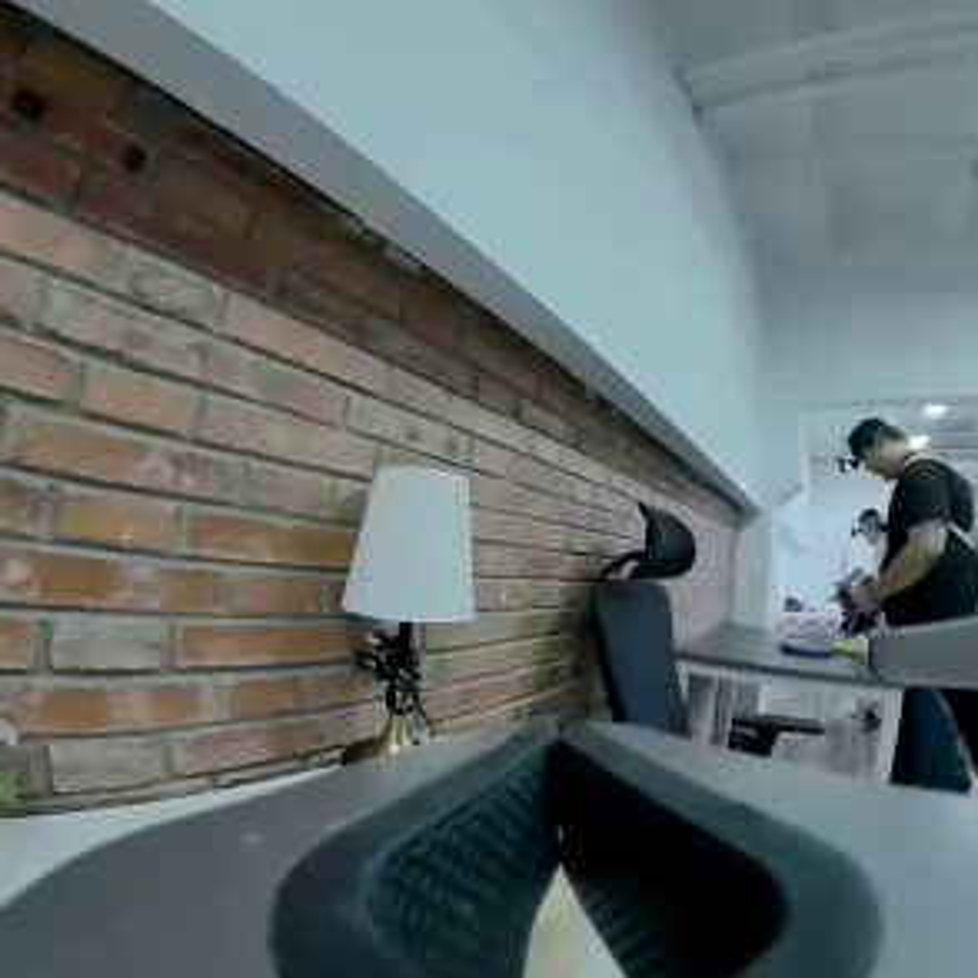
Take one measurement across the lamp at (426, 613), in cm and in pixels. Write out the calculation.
True size ~ 13.8 cm
Edges: (354, 613), (474, 613)
Size in pixels = 474 - 354 = 120 px
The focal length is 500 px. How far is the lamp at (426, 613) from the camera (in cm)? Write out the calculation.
Depth = focal length * true size / size in pixels = 500 * 13.8 / 120 = 57.5 cm
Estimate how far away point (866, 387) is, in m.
2.79
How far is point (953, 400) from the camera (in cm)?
252.7
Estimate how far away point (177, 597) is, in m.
0.44
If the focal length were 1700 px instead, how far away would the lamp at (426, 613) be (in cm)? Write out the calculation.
Depth = focal length * true size / size in pixels = 1700 * 13.8 / 120 = 195.5 cm
